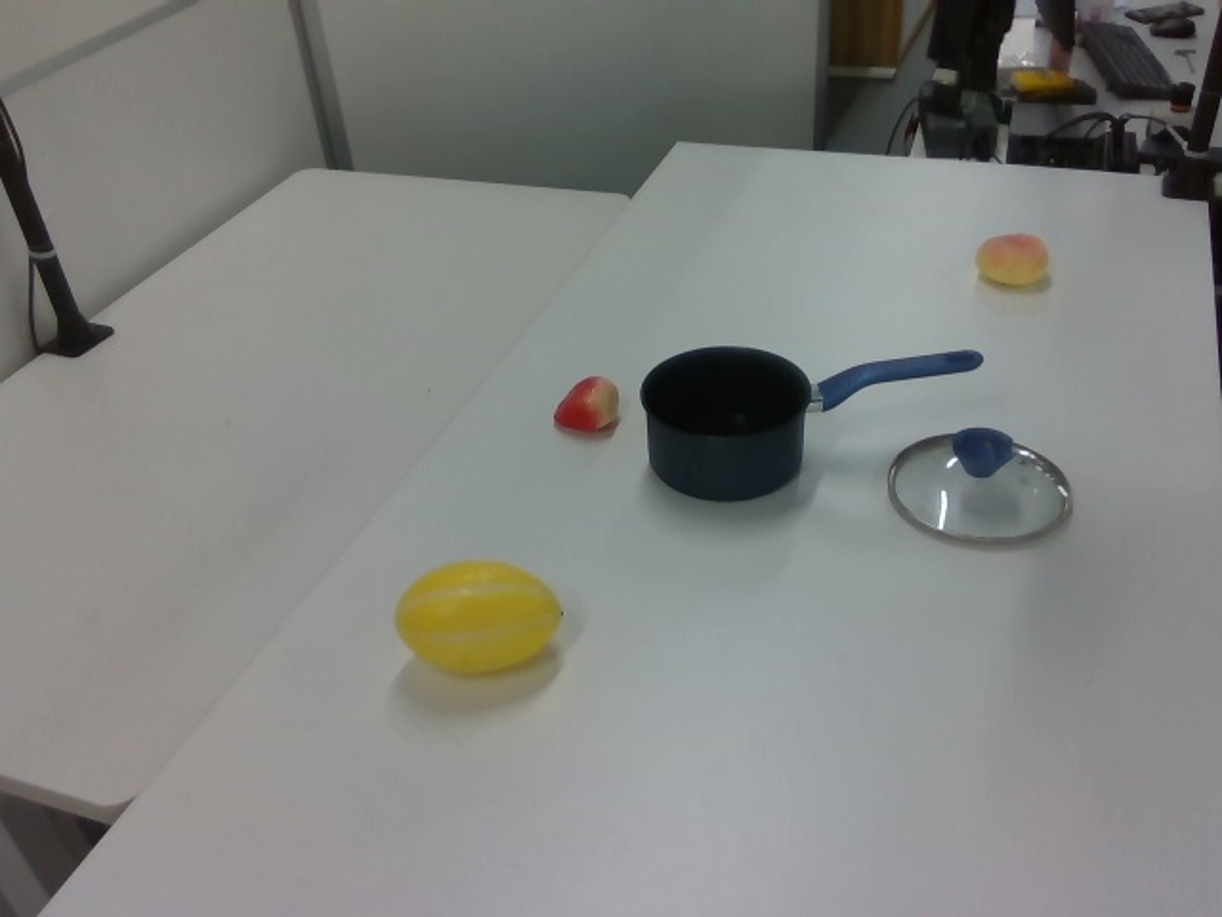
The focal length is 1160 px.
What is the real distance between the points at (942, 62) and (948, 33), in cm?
3.3
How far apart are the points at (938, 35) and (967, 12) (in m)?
0.027
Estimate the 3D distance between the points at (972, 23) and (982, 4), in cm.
1.7
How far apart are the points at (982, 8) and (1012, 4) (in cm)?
9.0
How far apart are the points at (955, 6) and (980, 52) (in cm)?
12.5
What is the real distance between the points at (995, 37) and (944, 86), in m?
0.100
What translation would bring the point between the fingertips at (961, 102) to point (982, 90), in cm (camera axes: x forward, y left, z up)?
2.9, -2.7, 1.9
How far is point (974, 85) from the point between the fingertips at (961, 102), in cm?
4.4
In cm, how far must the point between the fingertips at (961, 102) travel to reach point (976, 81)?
4.4
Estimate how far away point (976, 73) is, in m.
0.993
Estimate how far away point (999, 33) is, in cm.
96.3
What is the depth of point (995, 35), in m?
0.967
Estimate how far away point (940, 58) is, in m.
0.890
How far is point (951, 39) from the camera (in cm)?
91.3
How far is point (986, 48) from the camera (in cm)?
98.0
